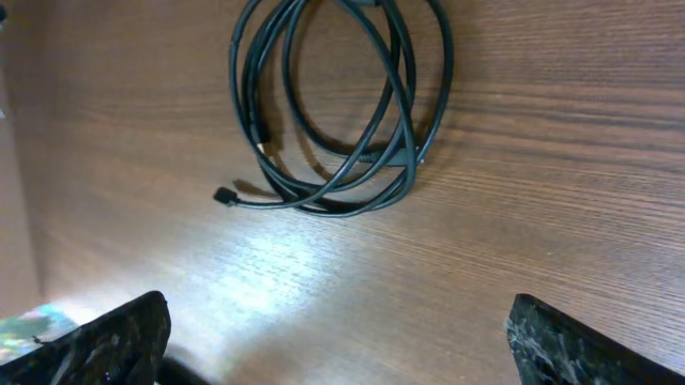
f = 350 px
camera to the surface at (456, 132) longer than camera to the surface at (607, 201)? -> Yes.
Let me check the distance from the surface at (582, 151) to the surface at (535, 51). I need it in centimeters. No need to be exact. -> 6 centimeters.
Distance of the surface at (582, 151) from the lens, in centimeters? No need to be exact. -> 18 centimeters.
How far off is the surface at (535, 51) from whoever took this picture, in centimeters? No need to be exact. -> 18 centimeters.
Tell me the distance from the viewpoint to the surface at (212, 214). I need it in centimeters. No need to be exact. -> 36 centimeters.
Could you estimate how far the surface at (371, 311) is from the camera, in centimeters? No need to be exact. -> 27 centimeters.
What is the true 3D distance from the surface at (212, 214) to the surface at (456, 132), in centimeters? No need to be exact. -> 26 centimeters.
The surface at (291, 172) — depth, in centimeters? No need to be exact. -> 29 centimeters.
